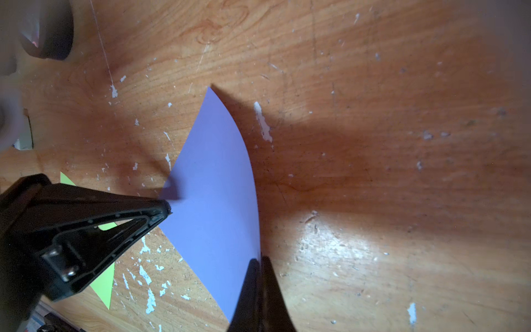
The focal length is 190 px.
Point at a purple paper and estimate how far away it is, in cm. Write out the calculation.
Pixel: (211, 228)
Edges: (201, 106), (214, 299)
Span in pixels = √((214 − 201)² + (299 − 106)²) = 193 px
Real span ≈ 16.4 cm
Depth = focal length × real span / span in pixels = 190 × 16.4 / 193 = 16.1 cm
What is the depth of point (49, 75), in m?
0.253
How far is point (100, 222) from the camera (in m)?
0.130
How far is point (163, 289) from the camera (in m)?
0.211
